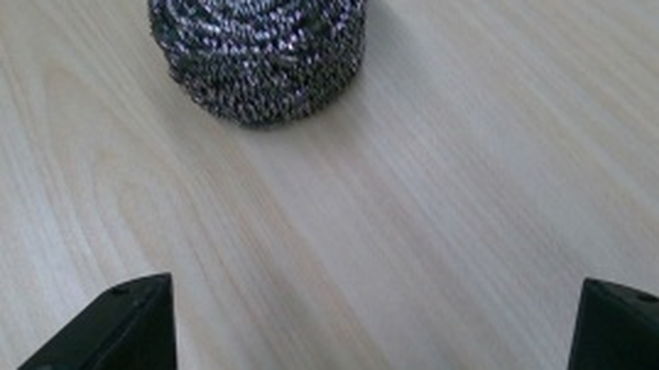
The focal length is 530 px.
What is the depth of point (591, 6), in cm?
16.2
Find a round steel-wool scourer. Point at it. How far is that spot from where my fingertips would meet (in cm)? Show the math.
Where the fingertips would meet: pixel (362, 295), depth ≈ 11.2 cm
Round steel-wool scourer: pixel (258, 30), depth ≈ 12.6 cm
Forward = object depth − fingertip depth = 12.6 − 11.2 = 1.4 cm
Right of the fingertips ≈ -2.3 cm
Down from the fingertips ≈ -6.2 cm
Total distance = √(forward² + right² + down²) = √(1.4² + (-2.3)² + (-6.2)²) = 6.8 cm
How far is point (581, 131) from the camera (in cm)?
15.1
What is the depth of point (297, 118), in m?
0.159
